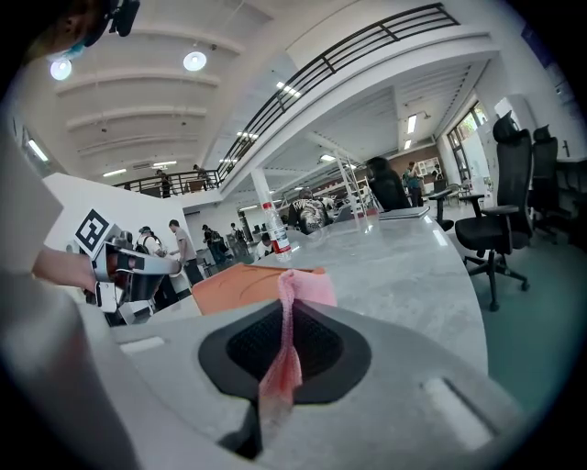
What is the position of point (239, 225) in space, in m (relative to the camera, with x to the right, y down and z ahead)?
(-1.888, -0.197, 5.030)

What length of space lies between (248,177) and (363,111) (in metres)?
3.275

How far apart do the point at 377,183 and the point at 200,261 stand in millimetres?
3340

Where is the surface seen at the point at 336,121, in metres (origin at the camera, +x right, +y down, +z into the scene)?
(0.974, -2.307, 2.410)

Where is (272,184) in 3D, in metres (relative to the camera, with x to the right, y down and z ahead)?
(-0.592, -1.596, 4.594)

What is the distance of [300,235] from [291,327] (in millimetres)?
955

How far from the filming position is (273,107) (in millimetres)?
2568

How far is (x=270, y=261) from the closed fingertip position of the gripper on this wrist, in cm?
49.0

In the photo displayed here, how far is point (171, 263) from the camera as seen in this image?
7.38 inches

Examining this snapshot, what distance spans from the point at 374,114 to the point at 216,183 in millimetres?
5202

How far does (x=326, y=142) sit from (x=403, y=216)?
344.2cm

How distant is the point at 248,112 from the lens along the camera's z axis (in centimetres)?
294.6

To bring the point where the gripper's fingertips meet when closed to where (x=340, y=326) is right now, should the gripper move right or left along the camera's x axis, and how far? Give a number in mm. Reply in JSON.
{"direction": "right", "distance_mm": 34}

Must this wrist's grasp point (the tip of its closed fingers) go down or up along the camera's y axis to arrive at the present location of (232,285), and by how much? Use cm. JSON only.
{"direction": "down", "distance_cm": 4.8}

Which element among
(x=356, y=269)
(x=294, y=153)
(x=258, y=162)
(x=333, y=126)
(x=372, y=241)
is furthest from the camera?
(x=294, y=153)

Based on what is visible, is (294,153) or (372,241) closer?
(372,241)

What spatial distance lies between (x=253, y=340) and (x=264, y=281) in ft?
0.493

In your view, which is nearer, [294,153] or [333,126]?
[333,126]

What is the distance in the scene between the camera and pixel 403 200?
876 millimetres

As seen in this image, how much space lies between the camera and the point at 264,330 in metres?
0.075

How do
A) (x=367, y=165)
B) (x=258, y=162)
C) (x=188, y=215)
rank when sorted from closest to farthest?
1. (x=367, y=165)
2. (x=258, y=162)
3. (x=188, y=215)

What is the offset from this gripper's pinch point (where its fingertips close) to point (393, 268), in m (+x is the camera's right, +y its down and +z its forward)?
(0.209, 0.021, 0.122)

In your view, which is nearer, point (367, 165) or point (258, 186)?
point (367, 165)

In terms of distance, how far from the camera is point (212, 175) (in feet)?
15.041

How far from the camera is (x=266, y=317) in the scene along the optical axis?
0.078m

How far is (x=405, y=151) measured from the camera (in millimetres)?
3567

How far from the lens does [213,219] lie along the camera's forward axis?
4573 mm
